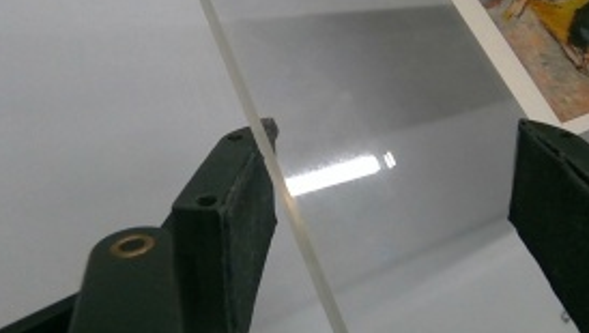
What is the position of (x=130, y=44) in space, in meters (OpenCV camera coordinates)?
(-0.062, -0.047, 0.182)

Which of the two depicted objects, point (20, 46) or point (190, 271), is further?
point (20, 46)

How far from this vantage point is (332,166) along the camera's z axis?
17.6 cm

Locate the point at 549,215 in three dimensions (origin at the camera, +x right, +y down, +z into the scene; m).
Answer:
(0.046, 0.009, 0.081)

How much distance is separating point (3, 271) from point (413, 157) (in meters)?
0.140

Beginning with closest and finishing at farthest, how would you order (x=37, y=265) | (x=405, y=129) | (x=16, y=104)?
(x=37, y=265) → (x=16, y=104) → (x=405, y=129)

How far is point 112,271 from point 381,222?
0.389 ft

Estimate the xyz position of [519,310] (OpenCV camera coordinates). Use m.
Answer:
(0.084, 0.054, 0.169)

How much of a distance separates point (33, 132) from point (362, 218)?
11.0 centimetres

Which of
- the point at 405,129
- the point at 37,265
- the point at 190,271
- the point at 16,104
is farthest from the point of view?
the point at 405,129

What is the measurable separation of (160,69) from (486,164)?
0.461 ft

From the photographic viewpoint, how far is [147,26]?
189 millimetres

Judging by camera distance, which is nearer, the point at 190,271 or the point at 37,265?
the point at 190,271

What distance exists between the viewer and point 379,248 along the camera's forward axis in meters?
0.164

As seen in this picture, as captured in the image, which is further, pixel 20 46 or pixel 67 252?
pixel 20 46

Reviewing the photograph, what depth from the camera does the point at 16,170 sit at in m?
0.146

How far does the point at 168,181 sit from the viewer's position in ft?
0.523

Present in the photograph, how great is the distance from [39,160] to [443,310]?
13.9 cm

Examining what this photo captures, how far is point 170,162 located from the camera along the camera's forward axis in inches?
6.42

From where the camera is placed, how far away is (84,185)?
0.493 feet

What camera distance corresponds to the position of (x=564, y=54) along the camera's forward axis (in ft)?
0.538

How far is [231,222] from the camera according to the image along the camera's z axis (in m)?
0.073
